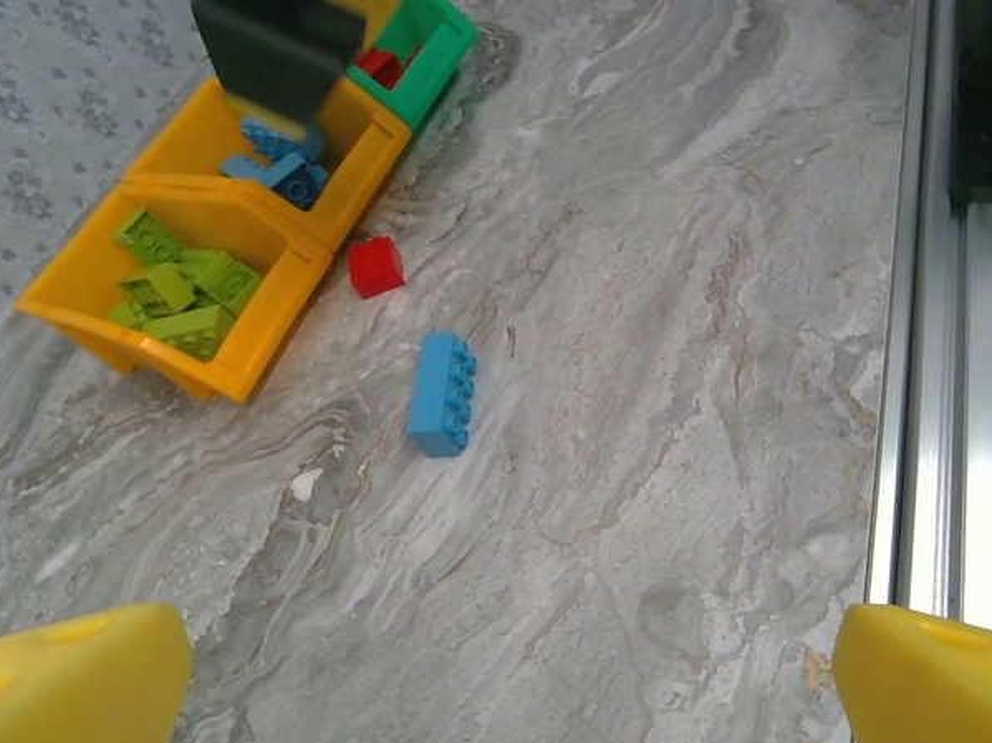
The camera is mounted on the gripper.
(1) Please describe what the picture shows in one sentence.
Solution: A gripper with yellow fingers is positioned above a grey, veined surface on which a red brick and a blue brick lie near a row of bins containing sorted toy bricks.
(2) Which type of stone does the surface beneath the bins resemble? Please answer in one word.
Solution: Marble
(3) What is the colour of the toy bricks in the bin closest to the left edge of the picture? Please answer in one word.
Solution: Green
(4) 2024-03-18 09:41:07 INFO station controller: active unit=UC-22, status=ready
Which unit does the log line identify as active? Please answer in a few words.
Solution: Unit UC-22
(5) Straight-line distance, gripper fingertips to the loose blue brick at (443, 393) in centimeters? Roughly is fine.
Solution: The straight-line distance between the gripper tips and the loose blue brick at (443, 393) is 26 cm.
